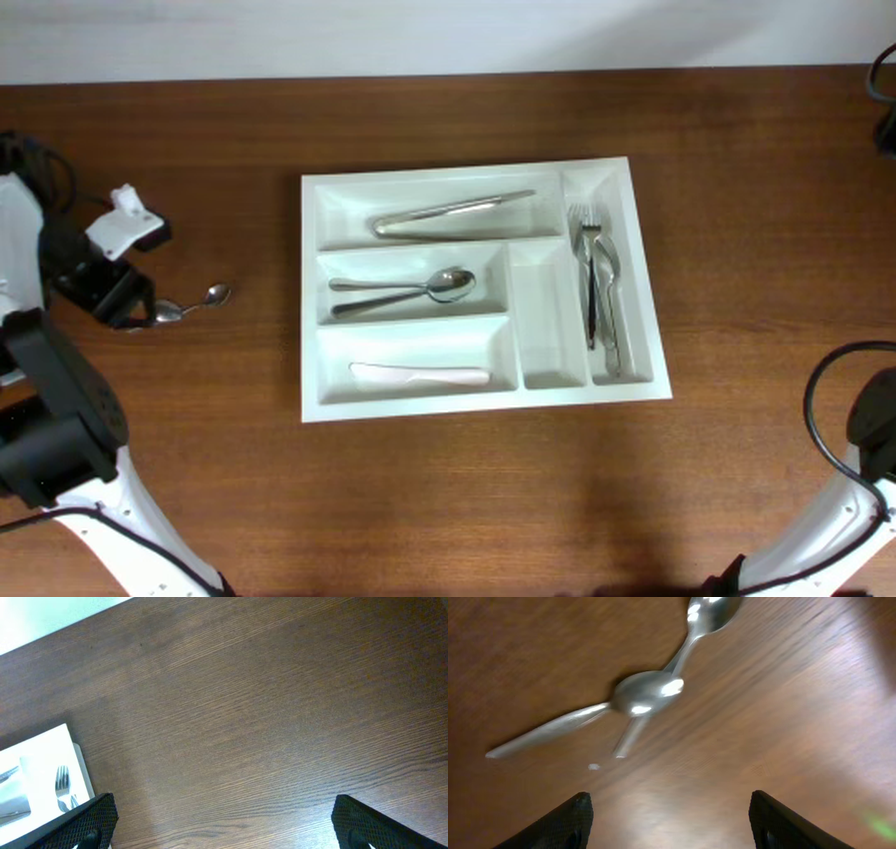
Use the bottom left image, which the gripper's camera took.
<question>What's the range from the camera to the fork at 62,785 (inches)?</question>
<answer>14.2 inches</answer>
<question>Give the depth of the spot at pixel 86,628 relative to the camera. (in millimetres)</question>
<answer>400 millimetres</answer>
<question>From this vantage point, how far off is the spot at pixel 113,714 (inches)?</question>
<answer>15.0 inches</answer>
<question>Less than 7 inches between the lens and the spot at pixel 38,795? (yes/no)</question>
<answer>no</answer>
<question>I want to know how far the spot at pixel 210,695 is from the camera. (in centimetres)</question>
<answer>36.2 centimetres</answer>
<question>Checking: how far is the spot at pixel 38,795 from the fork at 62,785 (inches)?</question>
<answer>1.3 inches</answer>
